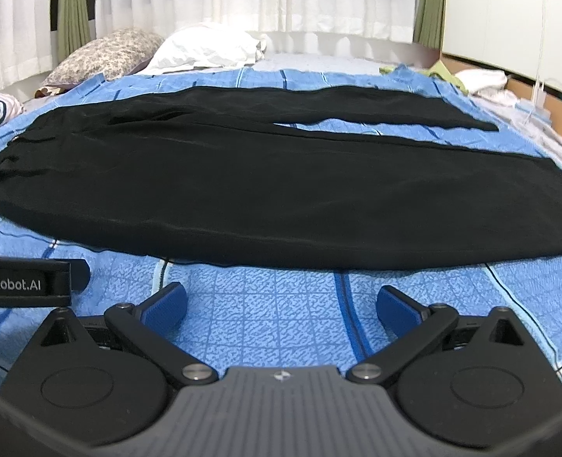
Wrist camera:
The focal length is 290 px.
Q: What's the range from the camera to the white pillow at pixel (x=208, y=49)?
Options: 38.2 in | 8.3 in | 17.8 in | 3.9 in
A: 38.2 in
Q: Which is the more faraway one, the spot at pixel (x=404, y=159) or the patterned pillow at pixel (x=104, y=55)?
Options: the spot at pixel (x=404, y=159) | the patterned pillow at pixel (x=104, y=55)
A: the patterned pillow at pixel (x=104, y=55)
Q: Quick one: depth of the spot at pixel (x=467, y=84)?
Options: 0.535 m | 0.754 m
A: 0.754 m
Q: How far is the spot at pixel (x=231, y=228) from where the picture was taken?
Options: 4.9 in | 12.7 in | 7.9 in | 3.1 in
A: 7.9 in
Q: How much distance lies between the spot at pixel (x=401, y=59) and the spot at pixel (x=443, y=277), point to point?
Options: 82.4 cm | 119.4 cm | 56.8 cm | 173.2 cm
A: 173.2 cm
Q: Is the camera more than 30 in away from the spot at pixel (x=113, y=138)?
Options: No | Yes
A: No
